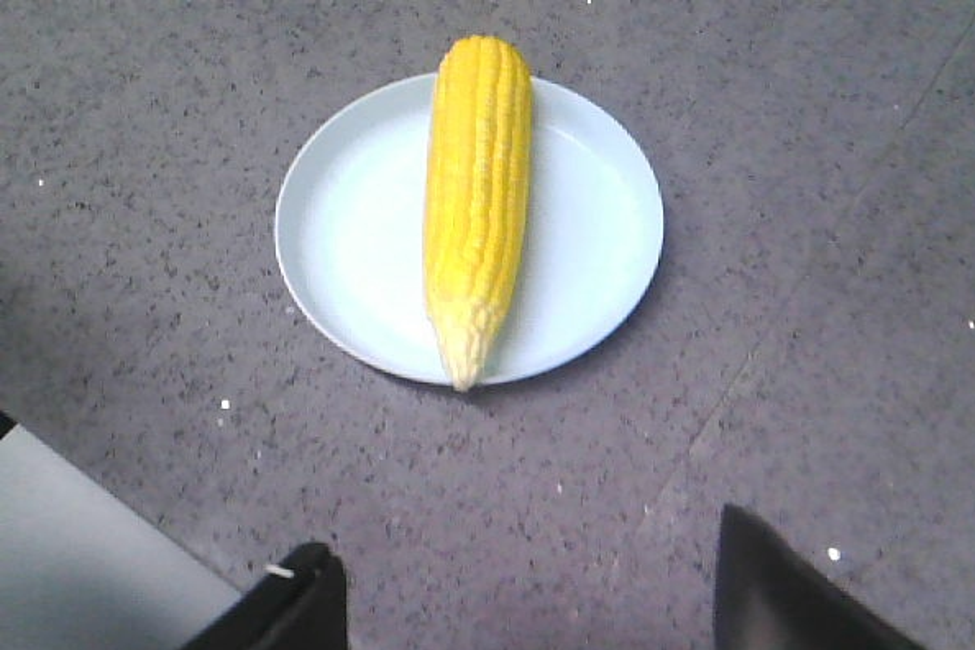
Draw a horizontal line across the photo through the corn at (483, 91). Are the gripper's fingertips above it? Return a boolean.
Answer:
false
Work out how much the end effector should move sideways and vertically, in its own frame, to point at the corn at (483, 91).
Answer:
2.2 cm to the left, 6.2 cm up
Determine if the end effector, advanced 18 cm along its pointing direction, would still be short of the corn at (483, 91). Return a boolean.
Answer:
true
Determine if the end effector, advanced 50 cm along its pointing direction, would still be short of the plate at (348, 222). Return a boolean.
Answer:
false
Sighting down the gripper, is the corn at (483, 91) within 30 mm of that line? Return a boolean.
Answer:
false
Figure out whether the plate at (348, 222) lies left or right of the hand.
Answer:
left
